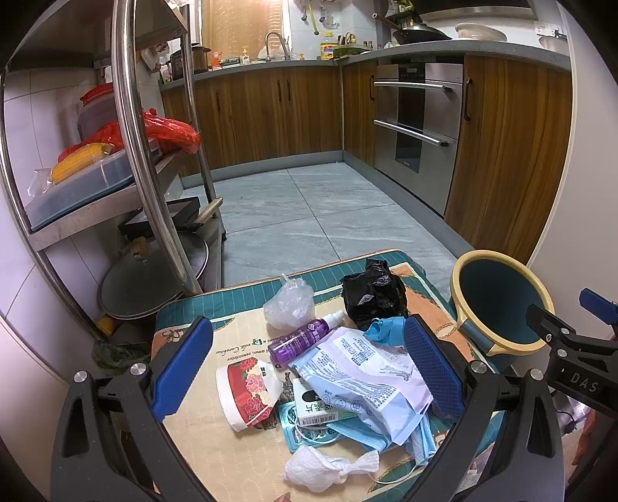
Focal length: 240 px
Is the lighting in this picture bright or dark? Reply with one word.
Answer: Bright
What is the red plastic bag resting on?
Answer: The red plastic bag is resting on a plastic container on the metal shelf.
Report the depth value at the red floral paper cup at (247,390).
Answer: 24.4 cm
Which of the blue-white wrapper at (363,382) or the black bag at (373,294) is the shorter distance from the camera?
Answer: the blue-white wrapper
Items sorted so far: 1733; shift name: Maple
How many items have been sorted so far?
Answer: So far, 1733 items have been sorted.
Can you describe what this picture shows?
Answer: A gripper with blue pads is held over a mat covered with assorted rubbish in a kitchen, with a bin to the right and a metal shelf to the left.
